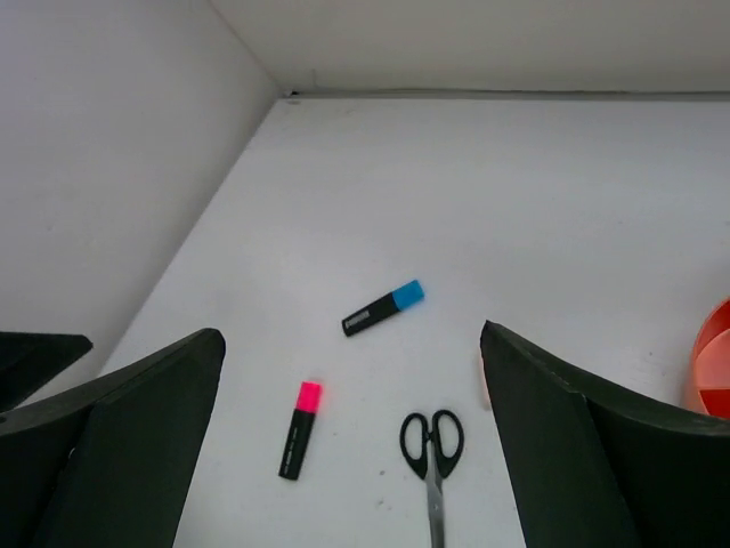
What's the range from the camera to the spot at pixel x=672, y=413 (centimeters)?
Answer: Approx. 7.5 centimeters
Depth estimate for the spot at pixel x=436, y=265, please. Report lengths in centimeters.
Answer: Approx. 53.2 centimeters
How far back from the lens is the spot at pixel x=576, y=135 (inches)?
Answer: Approx. 20.8 inches
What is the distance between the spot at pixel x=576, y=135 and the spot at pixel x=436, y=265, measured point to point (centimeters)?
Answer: Approx. 22.6 centimeters
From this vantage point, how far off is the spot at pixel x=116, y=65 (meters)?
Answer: Approx. 0.687 meters
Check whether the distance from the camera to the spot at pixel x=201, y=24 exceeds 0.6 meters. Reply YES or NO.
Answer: YES
